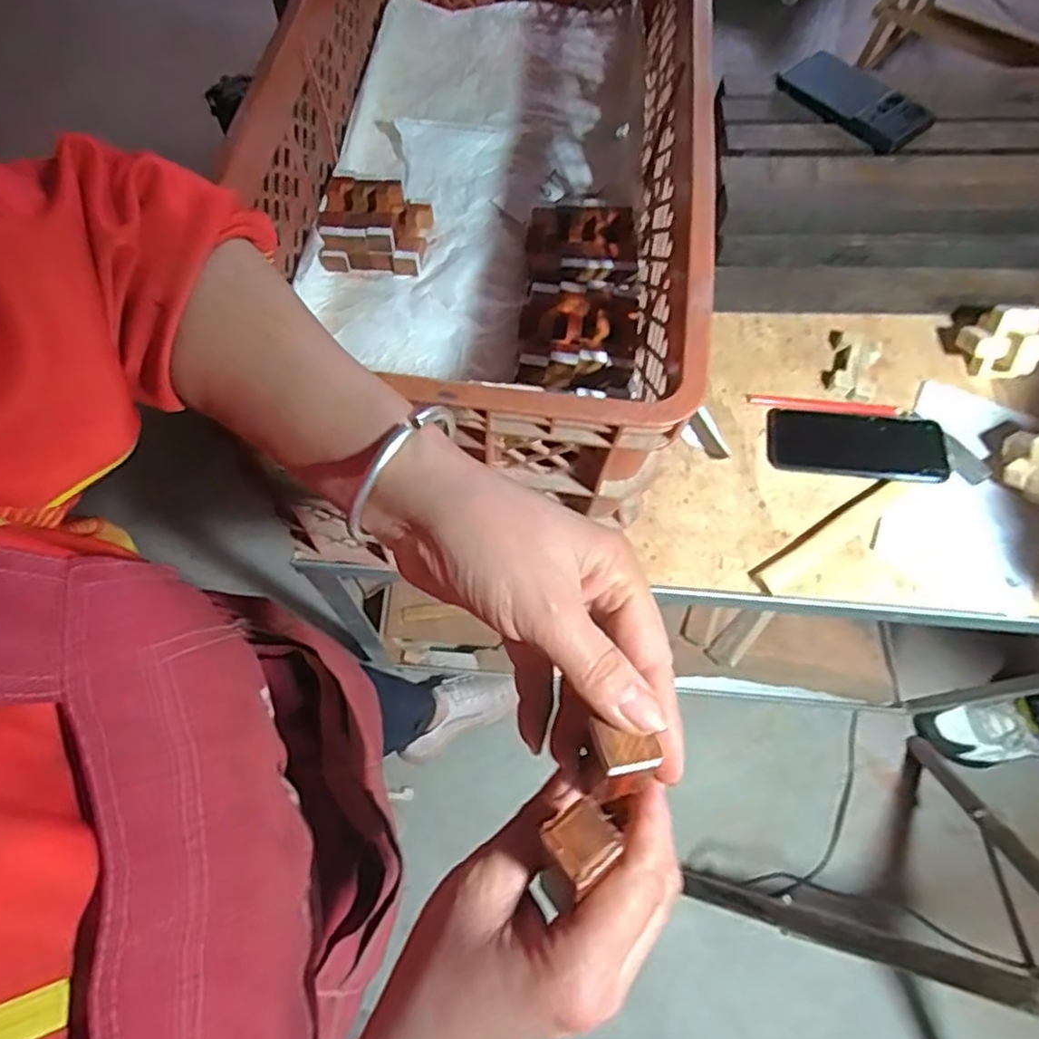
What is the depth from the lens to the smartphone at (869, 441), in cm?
71.9
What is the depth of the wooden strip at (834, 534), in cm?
67.7
